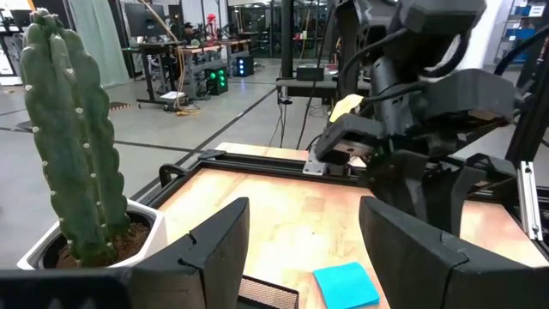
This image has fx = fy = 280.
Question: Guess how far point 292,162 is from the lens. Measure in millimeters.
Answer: That's 757 millimeters.

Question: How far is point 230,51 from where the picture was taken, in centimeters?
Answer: Roughly 573.4 centimeters.

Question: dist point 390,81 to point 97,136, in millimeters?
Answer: Straight line: 289 millimeters.

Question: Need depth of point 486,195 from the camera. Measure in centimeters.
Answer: Looks like 60.8 centimeters.

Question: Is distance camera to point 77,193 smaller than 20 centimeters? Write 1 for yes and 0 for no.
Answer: 0

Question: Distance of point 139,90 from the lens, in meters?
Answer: 5.218 meters.

